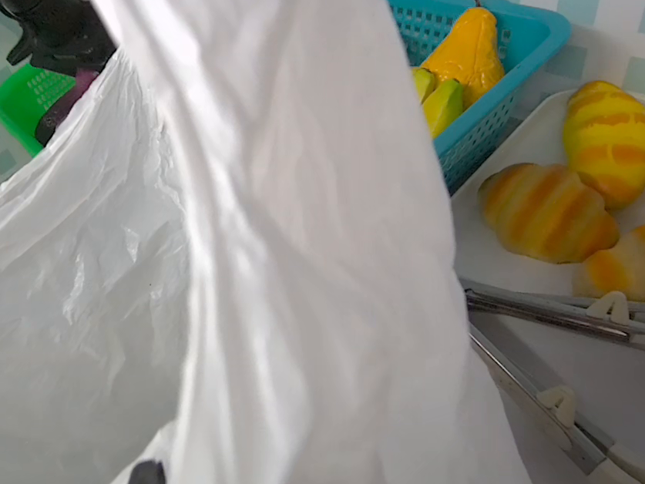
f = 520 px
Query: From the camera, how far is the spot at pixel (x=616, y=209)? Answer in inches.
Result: About 18.5 inches from the camera.
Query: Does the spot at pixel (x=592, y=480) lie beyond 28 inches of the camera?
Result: no
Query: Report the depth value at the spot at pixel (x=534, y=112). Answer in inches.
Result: That's 21.2 inches.
